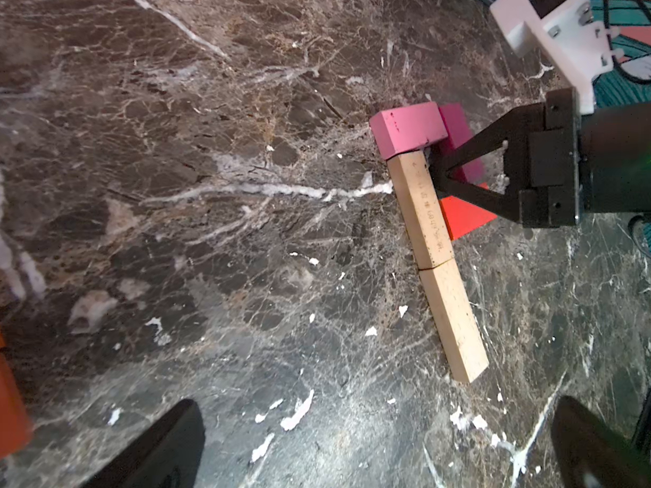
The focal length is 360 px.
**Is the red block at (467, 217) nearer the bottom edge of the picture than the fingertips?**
no

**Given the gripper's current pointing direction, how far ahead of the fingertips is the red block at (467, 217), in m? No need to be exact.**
0.18

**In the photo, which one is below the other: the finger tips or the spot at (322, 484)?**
the spot at (322, 484)

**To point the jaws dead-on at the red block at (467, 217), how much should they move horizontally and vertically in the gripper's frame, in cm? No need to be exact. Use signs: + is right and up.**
+7, -4

